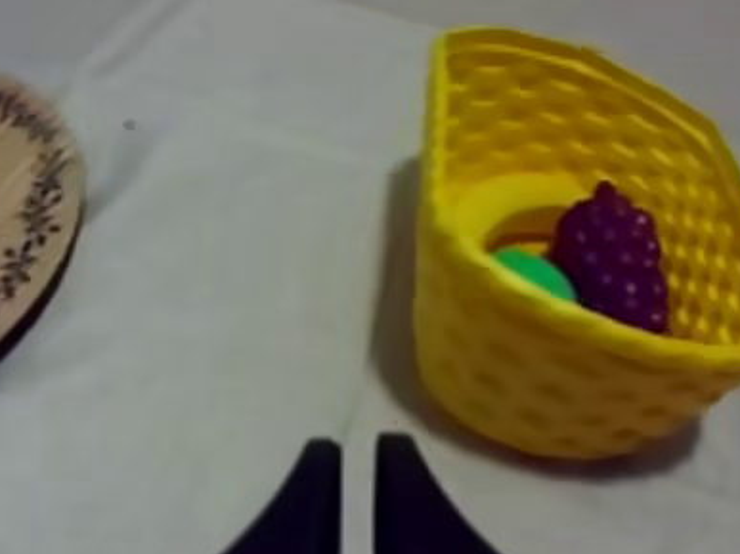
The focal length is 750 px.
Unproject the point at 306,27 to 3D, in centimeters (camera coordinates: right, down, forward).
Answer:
(-4.9, -19.2, 54.9)

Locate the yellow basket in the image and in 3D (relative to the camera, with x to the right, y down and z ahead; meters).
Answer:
[566,383], at (0.074, 0.040, 0.271)

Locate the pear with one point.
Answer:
(534, 276)

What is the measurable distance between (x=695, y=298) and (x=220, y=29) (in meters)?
0.374

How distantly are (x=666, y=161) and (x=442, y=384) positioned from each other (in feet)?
0.654

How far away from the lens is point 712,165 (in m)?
0.376

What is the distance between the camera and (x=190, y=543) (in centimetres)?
26.1

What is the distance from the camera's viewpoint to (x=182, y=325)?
33.1 cm

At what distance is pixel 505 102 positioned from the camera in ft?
1.345

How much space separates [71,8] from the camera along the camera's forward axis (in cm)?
50.5

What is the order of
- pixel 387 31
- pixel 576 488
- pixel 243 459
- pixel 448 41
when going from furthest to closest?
pixel 387 31, pixel 448 41, pixel 576 488, pixel 243 459

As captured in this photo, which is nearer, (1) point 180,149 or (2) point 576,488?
(2) point 576,488

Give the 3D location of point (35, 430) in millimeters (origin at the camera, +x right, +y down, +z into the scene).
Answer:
(-136, 62, 275)

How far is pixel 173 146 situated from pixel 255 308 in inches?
5.07

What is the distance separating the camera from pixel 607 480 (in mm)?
325

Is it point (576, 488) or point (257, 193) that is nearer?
point (576, 488)

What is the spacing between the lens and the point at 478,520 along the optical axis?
0.294 m

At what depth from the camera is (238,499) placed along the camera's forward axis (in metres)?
0.279

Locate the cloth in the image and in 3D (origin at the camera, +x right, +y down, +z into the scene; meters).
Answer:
(201, 333), at (-0.076, 0.025, 0.331)

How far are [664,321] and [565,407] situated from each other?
0.335 feet
